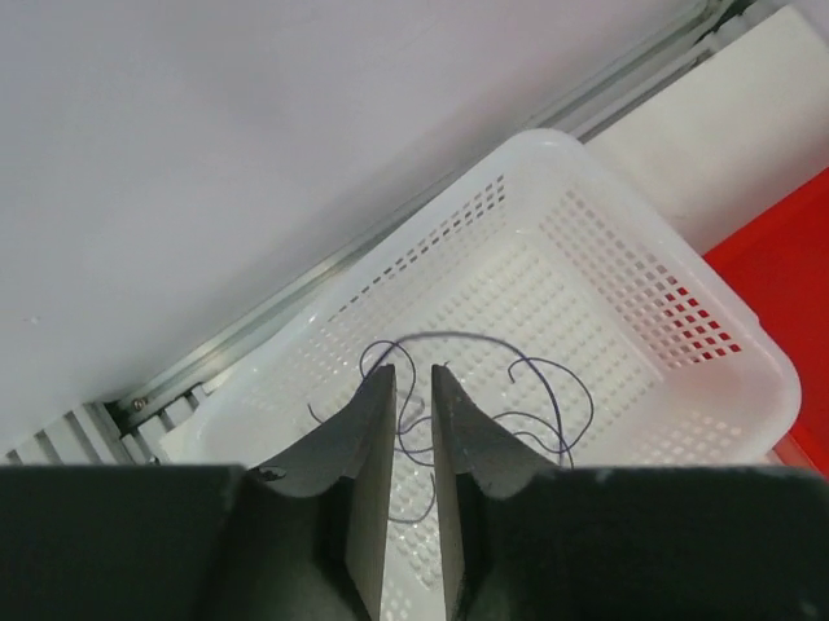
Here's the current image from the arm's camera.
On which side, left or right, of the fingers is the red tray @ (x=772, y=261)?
right

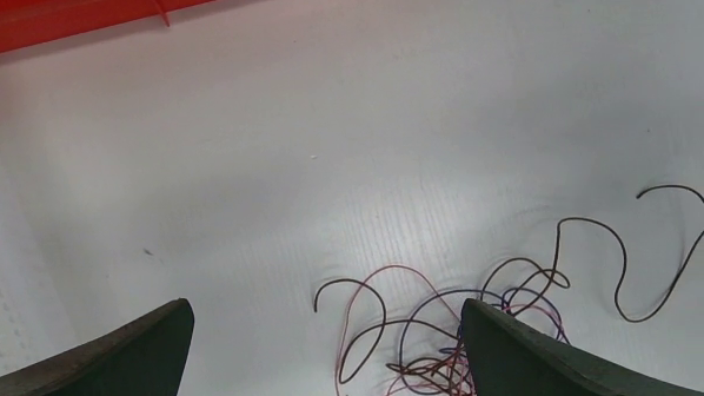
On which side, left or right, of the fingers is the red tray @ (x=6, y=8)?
left

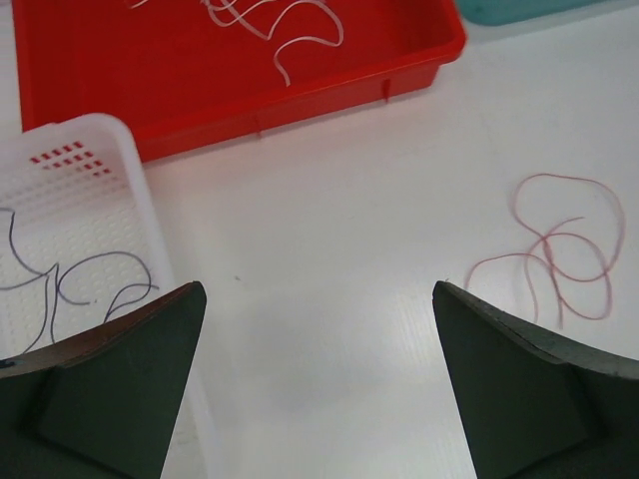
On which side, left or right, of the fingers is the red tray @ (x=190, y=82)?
left

